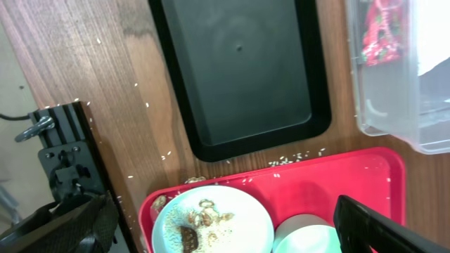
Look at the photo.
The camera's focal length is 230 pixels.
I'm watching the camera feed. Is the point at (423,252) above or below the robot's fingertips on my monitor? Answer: below
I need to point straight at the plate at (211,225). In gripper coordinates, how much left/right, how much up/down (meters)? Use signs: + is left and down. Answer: (+0.022, +0.221)
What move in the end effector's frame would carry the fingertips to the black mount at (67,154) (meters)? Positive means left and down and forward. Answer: (+0.215, +0.098, +0.188)
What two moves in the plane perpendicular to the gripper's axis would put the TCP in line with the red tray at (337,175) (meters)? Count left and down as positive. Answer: (-0.177, +0.154)
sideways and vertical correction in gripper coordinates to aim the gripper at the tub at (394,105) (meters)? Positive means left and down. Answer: (-0.202, +0.024)
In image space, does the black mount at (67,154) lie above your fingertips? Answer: yes
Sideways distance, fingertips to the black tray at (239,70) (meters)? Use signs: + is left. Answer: -0.019
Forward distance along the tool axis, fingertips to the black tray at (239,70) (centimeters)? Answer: 24.6
